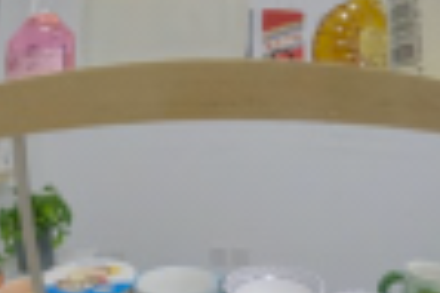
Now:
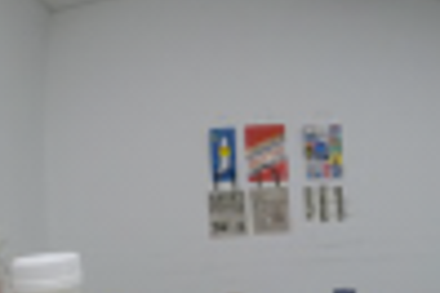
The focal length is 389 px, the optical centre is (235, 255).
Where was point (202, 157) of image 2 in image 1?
hidden
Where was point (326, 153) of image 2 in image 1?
hidden
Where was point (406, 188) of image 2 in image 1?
hidden
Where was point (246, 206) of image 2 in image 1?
hidden
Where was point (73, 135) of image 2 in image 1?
[76, 10]
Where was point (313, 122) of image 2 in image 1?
hidden
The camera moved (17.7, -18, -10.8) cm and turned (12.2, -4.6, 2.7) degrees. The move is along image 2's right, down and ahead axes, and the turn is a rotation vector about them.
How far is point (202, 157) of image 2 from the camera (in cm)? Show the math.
Same point in image 1: hidden, so can't triangulate
Depth by eye: about 196.4 cm
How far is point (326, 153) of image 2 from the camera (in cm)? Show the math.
Same point in image 1: hidden, so can't triangulate
Depth by eye: about 195.5 cm
